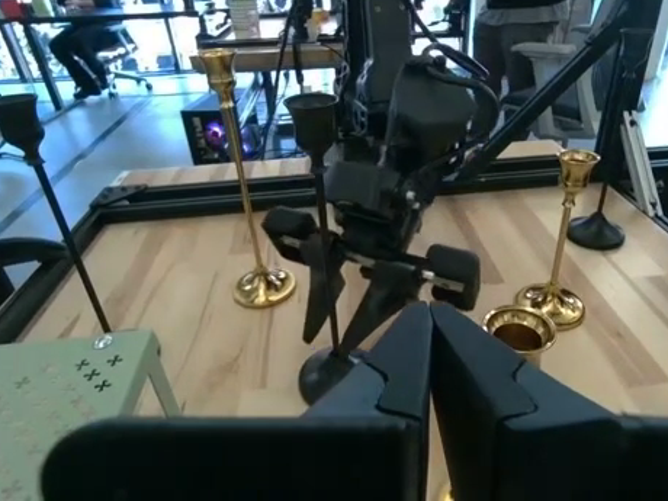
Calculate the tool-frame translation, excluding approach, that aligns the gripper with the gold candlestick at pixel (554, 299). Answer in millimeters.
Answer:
The gripper should go 156 mm to the right and 159 mm down.
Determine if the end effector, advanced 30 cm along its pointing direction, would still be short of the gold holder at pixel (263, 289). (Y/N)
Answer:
Y
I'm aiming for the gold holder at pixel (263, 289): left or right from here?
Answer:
Pretty sure it's left.
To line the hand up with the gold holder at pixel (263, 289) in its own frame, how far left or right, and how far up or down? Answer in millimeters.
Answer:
In the end effector's frame, pointing the fingers straight at the gold holder at pixel (263, 289) calls for a shift of 147 mm to the left and 167 mm down.
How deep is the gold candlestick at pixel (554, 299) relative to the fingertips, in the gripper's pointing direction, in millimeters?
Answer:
Roughly 330 mm.
